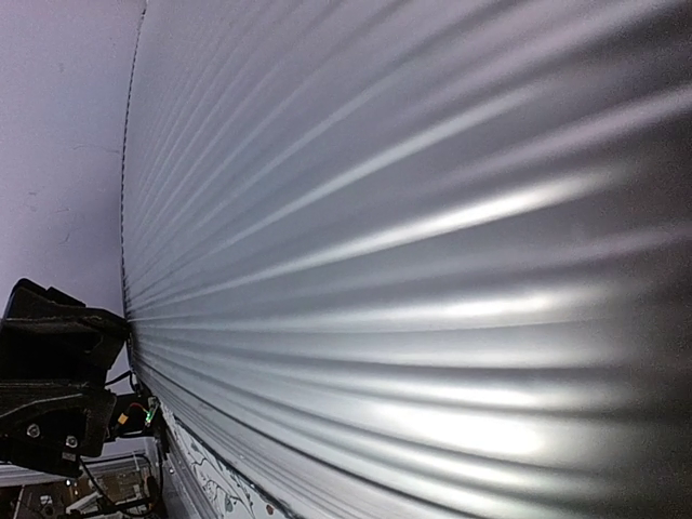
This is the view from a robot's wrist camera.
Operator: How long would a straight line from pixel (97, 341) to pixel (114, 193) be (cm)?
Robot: ~59.3cm.
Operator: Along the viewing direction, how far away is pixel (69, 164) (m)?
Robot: ~0.541m.
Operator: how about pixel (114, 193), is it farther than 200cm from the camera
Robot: No.
